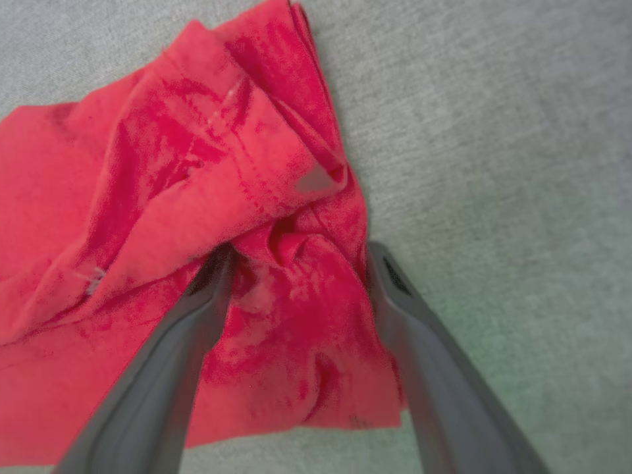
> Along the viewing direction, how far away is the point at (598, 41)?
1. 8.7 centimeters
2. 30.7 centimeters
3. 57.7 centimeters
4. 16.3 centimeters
1
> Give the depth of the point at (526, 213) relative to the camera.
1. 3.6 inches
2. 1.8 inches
1
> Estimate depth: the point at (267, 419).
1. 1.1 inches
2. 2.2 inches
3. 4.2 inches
3
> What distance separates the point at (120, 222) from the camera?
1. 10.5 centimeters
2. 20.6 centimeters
1
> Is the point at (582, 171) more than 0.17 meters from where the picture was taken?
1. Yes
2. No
2
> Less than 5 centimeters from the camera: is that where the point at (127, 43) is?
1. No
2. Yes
1
